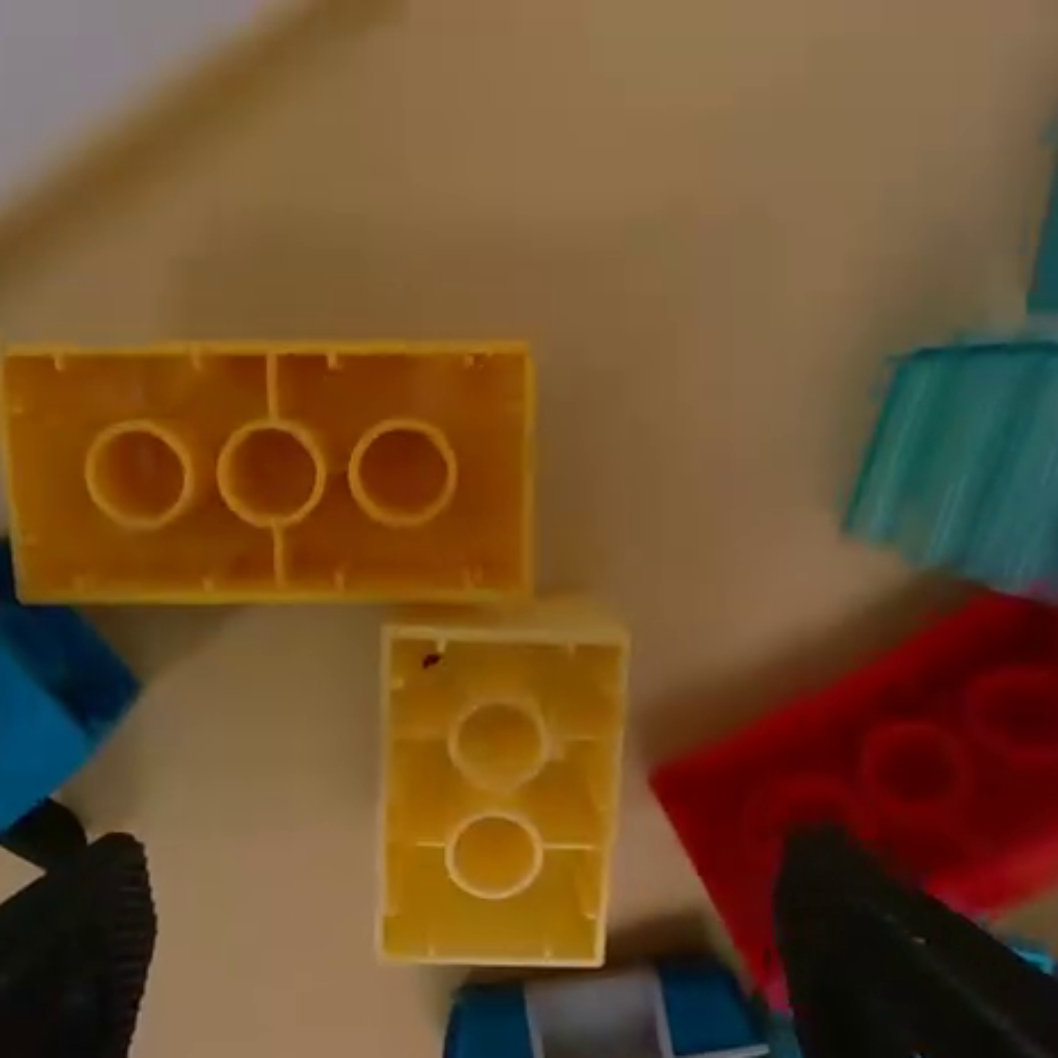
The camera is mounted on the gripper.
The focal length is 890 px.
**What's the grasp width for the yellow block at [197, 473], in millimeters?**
Just about 32mm.

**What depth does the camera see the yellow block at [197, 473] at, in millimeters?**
Somewhere near 113mm.

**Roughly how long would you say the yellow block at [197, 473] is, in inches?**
It's 2.6in long.

